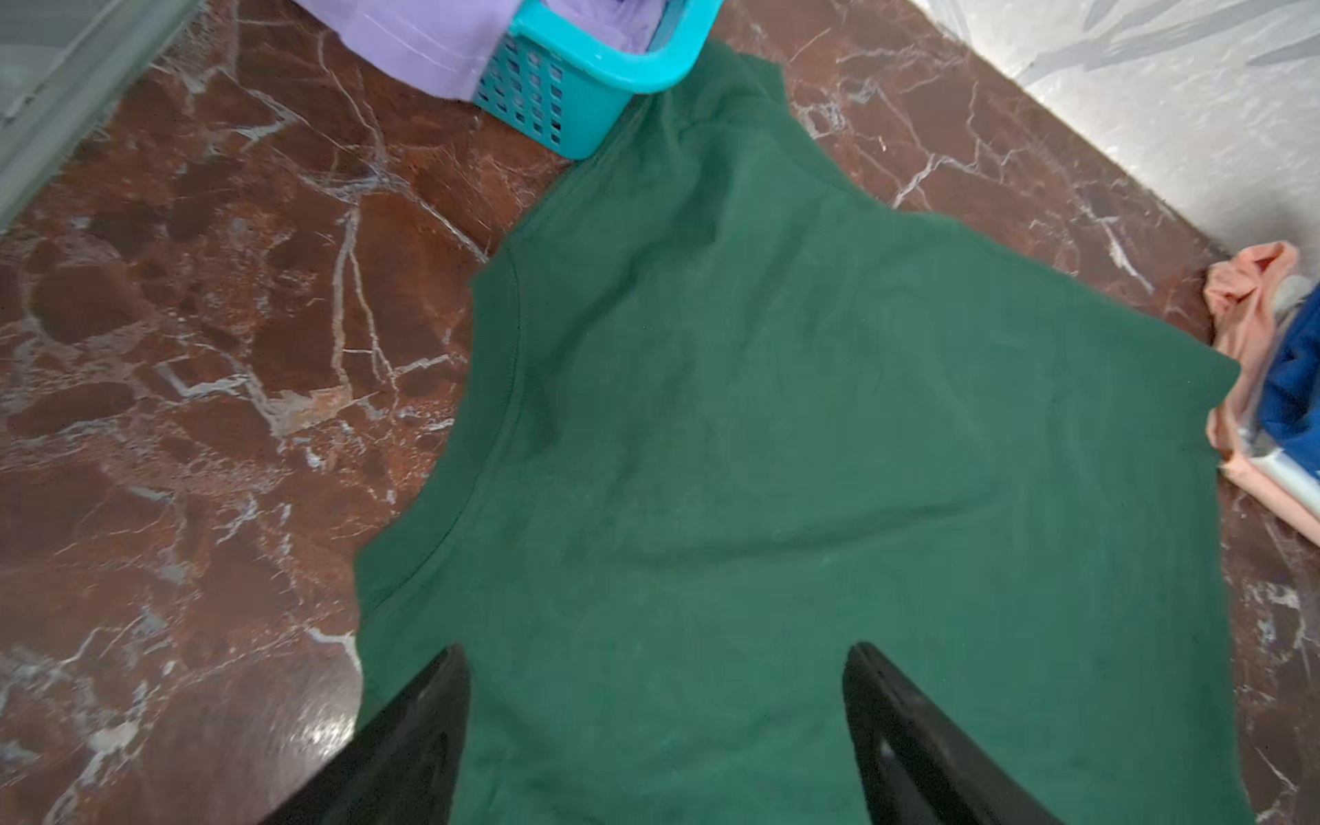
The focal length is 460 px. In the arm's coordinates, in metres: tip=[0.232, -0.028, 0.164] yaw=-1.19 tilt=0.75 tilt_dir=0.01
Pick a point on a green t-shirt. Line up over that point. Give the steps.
Green t-shirt: pixel (808, 431)
Spot straight below the gripper: (554, 585)
Offset right in the picture ≈ 0.159 m
Offset up in the picture ≈ 0.083 m
Picture right, in the arm's axes = (cos(yaw), sin(yaw)) = (cos(-1.19), sin(-1.19)) = (0.372, -0.928)
Picture up, in the arm's axes = (-sin(yaw), cos(yaw)) = (0.928, 0.372)
Move = offset right × picture right + offset up × picture up = 0.159 × (0.372, -0.928) + 0.083 × (0.928, 0.372) = (0.136, -0.117) m
New position = tip + move = (0.232, -0.028) + (0.136, -0.117) = (0.368, -0.145) m
Length of the move = √(0.136² + (-0.117)²) = 0.179 m
Lined up to begin with (within 0.02 m)? 0.179 ≥ 0.02, so no
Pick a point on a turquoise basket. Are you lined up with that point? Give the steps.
Turquoise basket: pixel (557, 84)
Spot straight below the gripper: (554, 585)
Offset right in the picture ≈ -0.018 m
Offset up in the picture ≈ 0.214 m
Picture right, in the arm's axes = (cos(yaw), sin(yaw)) = (cos(-1.19), sin(-1.19)) = (0.372, -0.928)
Picture up, in the arm's axes = (-sin(yaw), cos(yaw)) = (0.928, 0.372)
Move = offset right × picture right + offset up × picture up = -0.018 × (0.372, -0.928) + 0.214 × (0.928, 0.372) = (0.192, 0.096) m
New position = tip + move = (0.232, -0.028) + (0.192, 0.096) = (0.424, 0.068) m
Length of the move = √(0.192² + 0.096²) = 0.215 m
Lined up (within 0.02 m)? 0.215 ≥ 0.02, so no
